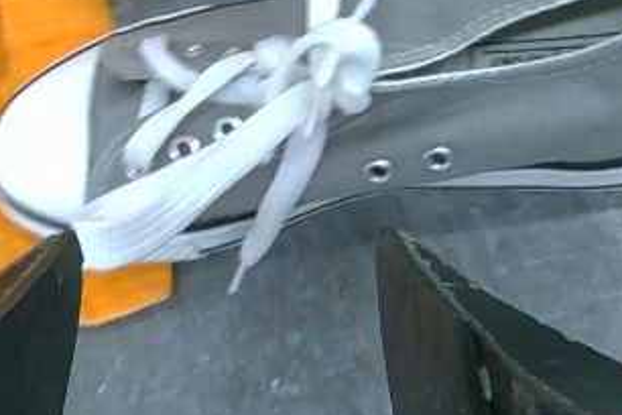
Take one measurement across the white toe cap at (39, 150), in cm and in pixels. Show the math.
True span ~ 5.9 cm
Edges: (33, 230), (45, 72)
Span in pixels = sqrt((45 - 33)**2 + (230 - 72)**2) = 158 px
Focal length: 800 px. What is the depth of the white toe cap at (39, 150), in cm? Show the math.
Depth = focal length * true span / span in pixels = 800 * 5.9 / 158 = 29.9 cm
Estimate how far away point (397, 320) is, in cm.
13.7
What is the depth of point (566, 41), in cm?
20.3
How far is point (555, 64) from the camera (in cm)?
19.7
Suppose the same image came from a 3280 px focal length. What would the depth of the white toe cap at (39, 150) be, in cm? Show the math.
Depth = focal length * true span / span in pixels = 3280 * 5.9 / 158 = 122.5 cm
